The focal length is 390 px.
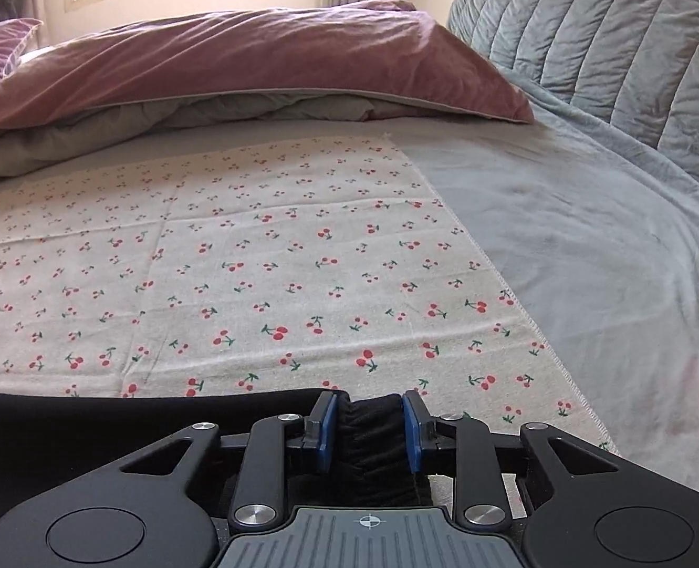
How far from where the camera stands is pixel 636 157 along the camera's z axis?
0.573m

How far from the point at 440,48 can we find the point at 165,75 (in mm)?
486

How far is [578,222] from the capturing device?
1.332 ft

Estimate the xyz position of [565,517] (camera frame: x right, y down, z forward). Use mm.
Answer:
(35, 38, 48)

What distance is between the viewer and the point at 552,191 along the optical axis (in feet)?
1.518

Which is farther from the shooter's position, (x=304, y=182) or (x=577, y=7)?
(x=577, y=7)

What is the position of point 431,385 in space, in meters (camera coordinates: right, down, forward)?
(0.050, 0.061, 0.229)

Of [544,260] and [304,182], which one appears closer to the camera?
[544,260]

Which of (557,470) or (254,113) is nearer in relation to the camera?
(557,470)

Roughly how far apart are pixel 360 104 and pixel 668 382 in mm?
571

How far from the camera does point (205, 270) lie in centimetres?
29.9

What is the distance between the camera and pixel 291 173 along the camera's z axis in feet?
1.436

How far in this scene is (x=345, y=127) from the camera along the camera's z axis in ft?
1.887

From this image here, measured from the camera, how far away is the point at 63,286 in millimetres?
276

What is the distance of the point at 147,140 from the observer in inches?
21.18

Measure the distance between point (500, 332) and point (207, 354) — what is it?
20.2 cm

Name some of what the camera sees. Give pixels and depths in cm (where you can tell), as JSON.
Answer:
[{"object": "pants", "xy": [82, 432]}, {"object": "grey quilted blanket", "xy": [634, 47], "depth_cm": 54.8}]

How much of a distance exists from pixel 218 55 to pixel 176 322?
0.454 meters
